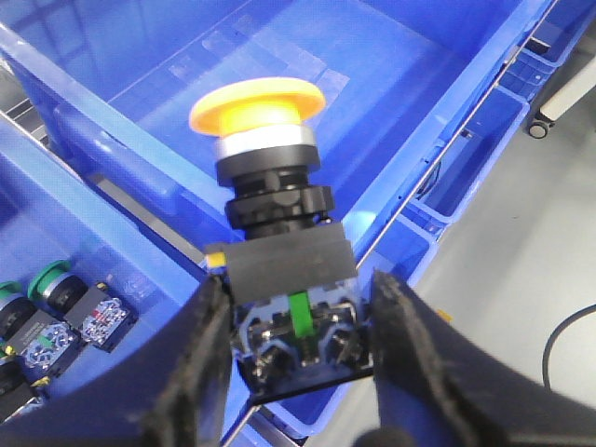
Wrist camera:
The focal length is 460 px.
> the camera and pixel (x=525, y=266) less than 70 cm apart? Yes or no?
No
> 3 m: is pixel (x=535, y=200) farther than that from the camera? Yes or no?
No
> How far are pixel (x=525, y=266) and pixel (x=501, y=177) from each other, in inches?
13.0
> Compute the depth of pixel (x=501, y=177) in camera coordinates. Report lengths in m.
1.546
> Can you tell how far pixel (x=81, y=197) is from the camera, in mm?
256
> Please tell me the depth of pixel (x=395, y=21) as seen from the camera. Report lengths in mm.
597
